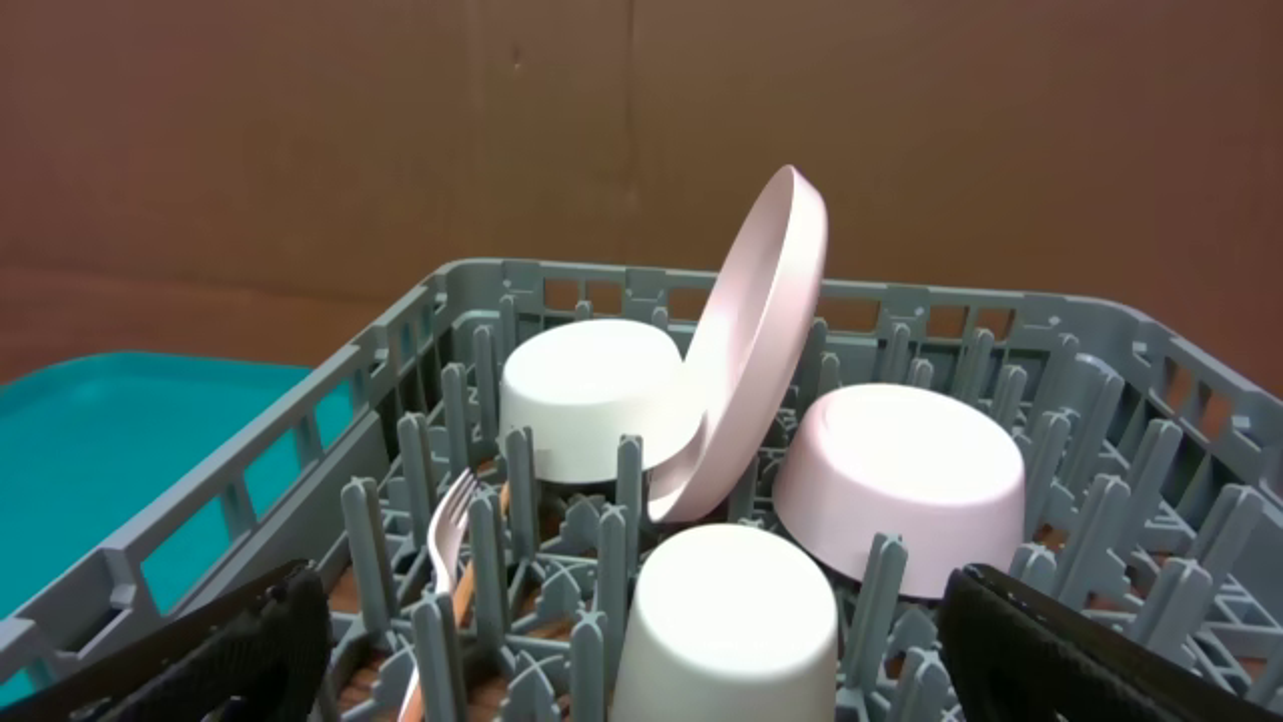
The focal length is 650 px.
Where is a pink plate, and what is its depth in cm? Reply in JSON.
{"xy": [776, 321], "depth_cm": 23.4}
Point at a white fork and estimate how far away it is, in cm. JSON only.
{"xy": [448, 524], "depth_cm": 29.7}
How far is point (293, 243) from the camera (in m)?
0.689
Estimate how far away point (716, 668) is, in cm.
15.9
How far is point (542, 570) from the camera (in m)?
0.327
